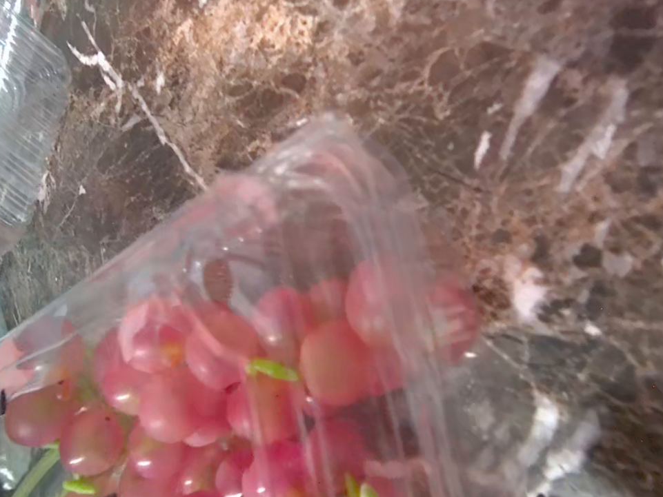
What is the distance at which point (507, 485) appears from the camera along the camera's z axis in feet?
0.392

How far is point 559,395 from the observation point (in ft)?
0.364

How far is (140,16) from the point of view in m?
0.228

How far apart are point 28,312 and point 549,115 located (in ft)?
1.240

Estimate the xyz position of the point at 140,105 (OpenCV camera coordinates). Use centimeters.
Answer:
(-9.6, -6.6, 23.1)

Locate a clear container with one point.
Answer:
[308,175]

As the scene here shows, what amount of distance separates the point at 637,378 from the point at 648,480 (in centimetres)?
2.0

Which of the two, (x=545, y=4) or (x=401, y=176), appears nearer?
(x=545, y=4)

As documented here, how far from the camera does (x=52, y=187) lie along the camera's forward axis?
0.310 meters

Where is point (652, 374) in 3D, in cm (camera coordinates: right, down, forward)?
(6.8, 2.5, 10.0)

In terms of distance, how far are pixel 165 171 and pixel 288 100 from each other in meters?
0.084

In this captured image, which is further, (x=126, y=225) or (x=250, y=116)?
(x=126, y=225)

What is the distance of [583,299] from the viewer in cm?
10.8

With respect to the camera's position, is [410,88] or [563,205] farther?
[410,88]

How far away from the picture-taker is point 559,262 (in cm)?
11.0

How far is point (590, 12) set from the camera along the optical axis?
10.6 centimetres

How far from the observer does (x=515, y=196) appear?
0.117 m

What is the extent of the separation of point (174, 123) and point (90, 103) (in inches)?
3.62
